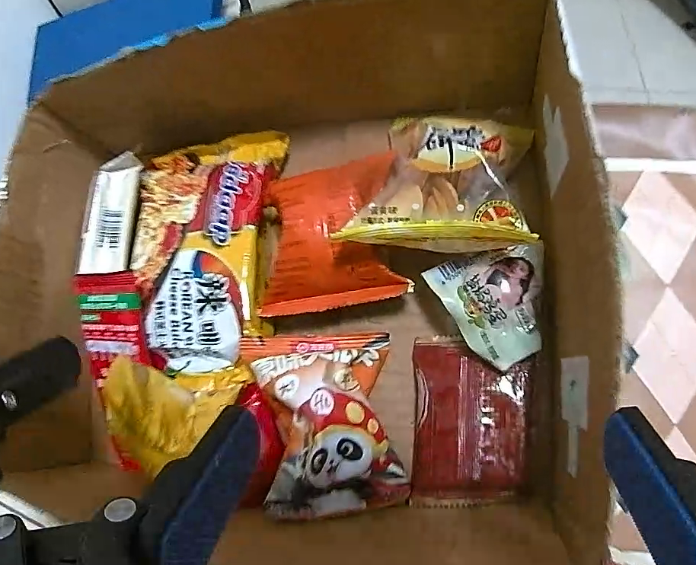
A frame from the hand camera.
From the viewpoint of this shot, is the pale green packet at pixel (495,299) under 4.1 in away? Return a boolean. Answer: false
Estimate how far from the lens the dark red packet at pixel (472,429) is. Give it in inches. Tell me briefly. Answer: The dark red packet at pixel (472,429) sits 9.8 in from the camera.
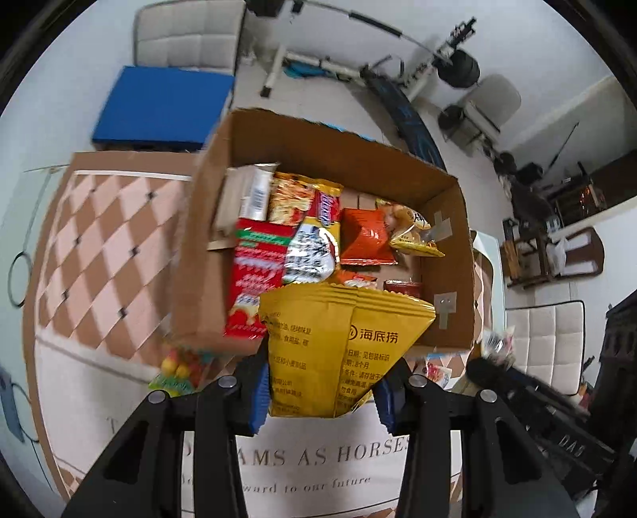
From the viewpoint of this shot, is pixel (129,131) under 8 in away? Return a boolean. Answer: false
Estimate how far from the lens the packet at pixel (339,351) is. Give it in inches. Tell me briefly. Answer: The packet at pixel (339,351) sits 3.4 in from the camera.
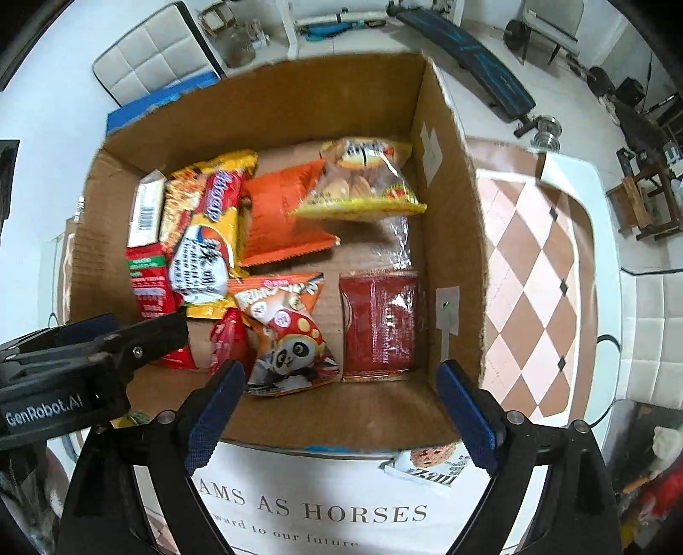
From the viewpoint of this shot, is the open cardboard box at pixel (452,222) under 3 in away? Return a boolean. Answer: false
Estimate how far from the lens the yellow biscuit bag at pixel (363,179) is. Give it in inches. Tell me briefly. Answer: The yellow biscuit bag at pixel (363,179) sits 7.5 in from the camera.
